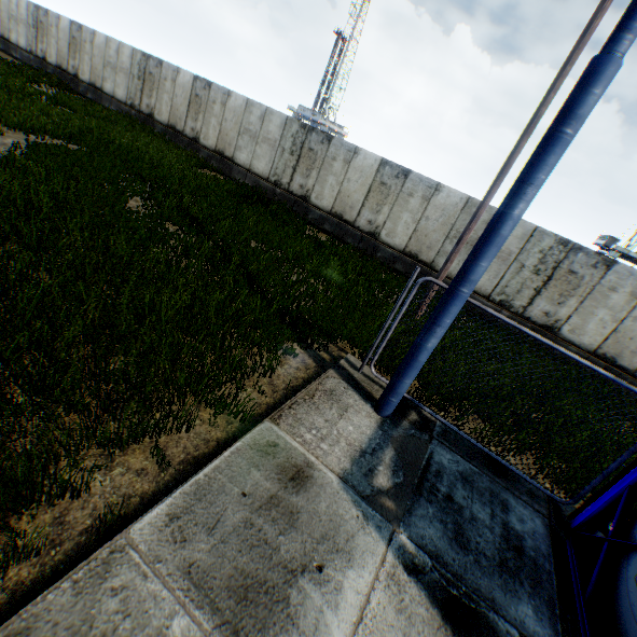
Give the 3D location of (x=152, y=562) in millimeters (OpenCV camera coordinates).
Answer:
(-1339, 1962, 2828)

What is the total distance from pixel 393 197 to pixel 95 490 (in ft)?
43.4

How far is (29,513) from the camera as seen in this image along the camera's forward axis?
9.58ft

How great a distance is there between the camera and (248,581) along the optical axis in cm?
298

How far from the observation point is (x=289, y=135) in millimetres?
15144

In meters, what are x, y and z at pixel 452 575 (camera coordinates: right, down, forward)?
(1.43, 2.74, 3.77)

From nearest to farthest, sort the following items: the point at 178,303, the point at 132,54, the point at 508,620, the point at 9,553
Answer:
the point at 9,553 → the point at 508,620 → the point at 178,303 → the point at 132,54

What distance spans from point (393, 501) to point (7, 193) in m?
8.29

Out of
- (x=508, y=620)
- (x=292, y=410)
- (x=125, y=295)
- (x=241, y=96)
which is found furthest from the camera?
(x=241, y=96)

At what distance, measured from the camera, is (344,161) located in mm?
14238

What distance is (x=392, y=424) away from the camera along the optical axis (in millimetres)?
5546

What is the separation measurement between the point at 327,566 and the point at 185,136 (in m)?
20.2

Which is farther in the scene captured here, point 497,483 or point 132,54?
point 132,54

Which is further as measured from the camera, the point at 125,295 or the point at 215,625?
the point at 125,295

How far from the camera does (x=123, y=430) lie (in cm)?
361

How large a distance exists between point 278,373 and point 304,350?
3.35 feet

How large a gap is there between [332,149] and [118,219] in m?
9.60

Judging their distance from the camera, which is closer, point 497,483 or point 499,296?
point 497,483

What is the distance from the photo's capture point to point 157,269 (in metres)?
6.31

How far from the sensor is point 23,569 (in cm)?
263

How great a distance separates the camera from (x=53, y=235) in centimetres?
595

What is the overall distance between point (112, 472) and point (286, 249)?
8.29m

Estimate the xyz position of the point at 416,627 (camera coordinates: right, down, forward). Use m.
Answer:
(0.89, 2.79, 3.20)
